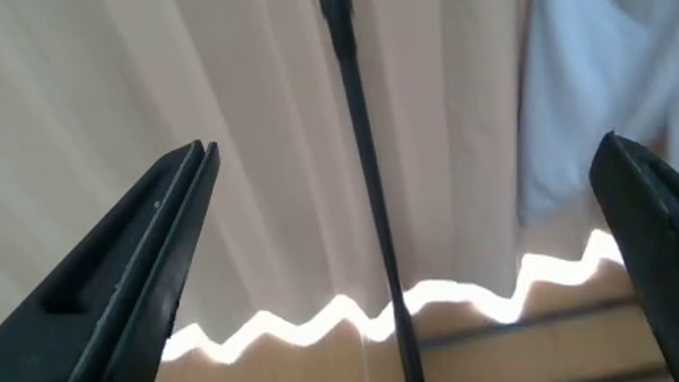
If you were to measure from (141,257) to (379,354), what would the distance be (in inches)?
43.65

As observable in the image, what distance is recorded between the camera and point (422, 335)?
1.164 metres

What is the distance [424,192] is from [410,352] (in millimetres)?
311

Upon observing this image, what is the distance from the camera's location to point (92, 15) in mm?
723

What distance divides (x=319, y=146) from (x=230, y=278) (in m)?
0.411

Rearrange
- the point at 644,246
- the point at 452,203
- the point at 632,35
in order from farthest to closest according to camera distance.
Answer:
the point at 452,203 > the point at 632,35 > the point at 644,246

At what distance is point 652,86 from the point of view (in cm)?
66.0

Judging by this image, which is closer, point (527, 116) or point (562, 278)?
point (527, 116)

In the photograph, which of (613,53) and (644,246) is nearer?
(644,246)

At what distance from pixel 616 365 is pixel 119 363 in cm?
112.8

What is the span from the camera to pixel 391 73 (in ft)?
2.844

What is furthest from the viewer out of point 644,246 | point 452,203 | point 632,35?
point 452,203

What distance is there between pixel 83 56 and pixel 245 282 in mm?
580

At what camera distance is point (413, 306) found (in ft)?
4.013

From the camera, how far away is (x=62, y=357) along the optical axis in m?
0.093

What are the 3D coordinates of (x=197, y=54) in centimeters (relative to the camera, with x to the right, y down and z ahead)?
(-20.0, -19.4, 73.8)

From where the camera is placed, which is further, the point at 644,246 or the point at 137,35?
the point at 137,35

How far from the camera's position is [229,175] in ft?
2.970

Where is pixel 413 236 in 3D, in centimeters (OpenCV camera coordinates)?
(16.1, 9.8, 112.9)

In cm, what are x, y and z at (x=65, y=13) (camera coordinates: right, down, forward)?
(-37.3, -24.4, 71.7)

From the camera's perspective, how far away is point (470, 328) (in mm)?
1147

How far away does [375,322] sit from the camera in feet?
3.978

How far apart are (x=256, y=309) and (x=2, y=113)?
65.4cm
